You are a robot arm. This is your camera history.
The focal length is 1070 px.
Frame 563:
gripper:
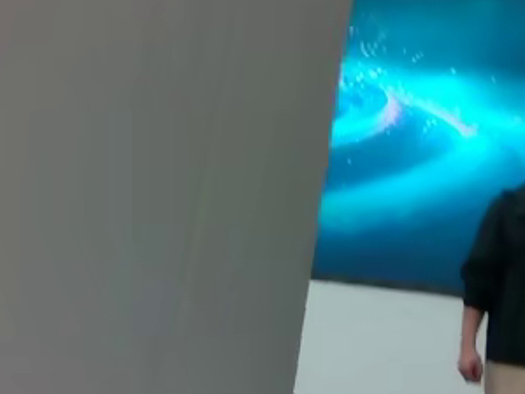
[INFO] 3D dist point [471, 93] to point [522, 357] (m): 1.32
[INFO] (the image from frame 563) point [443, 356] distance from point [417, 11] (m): 1.19
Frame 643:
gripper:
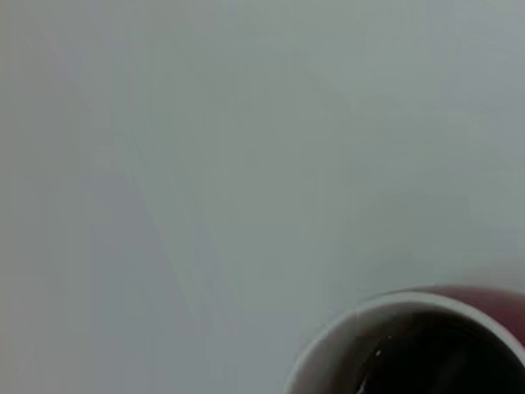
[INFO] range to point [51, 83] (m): 0.48
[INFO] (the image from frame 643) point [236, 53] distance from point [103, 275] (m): 0.11
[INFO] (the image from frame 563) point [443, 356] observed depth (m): 3.65
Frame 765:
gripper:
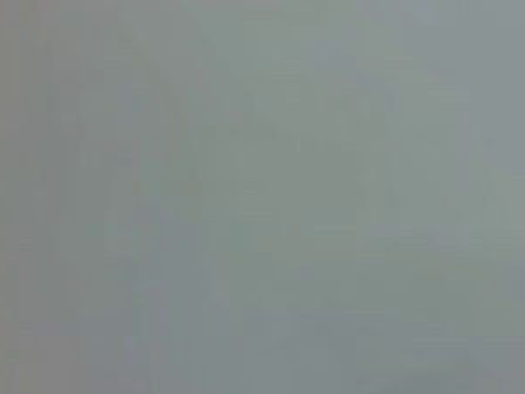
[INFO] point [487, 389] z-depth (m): 0.31
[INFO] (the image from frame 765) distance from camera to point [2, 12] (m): 0.47
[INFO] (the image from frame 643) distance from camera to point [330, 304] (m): 0.39
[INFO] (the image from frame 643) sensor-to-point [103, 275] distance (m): 0.45
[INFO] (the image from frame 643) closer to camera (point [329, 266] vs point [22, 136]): point [329, 266]
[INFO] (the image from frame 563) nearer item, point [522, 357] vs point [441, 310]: point [522, 357]
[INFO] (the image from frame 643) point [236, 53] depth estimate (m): 0.43
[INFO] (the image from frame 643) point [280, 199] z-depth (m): 0.41
